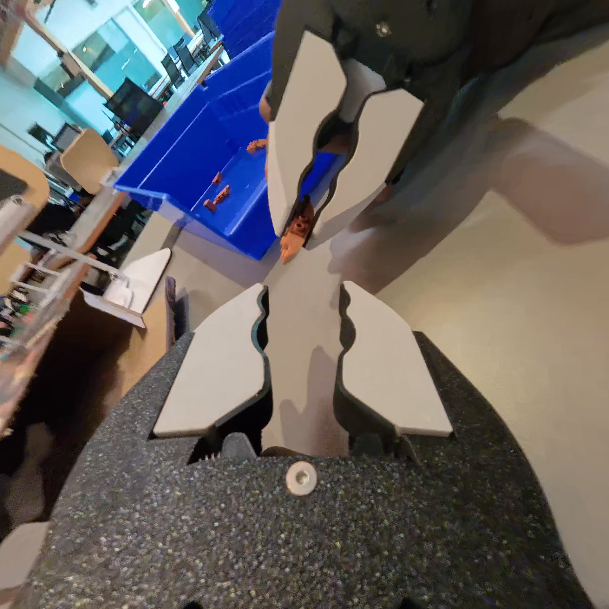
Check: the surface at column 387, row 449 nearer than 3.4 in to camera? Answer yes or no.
Yes.

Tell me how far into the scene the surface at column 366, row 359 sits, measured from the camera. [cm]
8.1 cm.

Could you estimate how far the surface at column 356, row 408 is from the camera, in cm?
6.8 cm.

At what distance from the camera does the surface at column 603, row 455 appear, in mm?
93 mm.

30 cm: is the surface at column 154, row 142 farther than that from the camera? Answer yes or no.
Yes.

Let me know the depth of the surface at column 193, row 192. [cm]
44.0 cm.

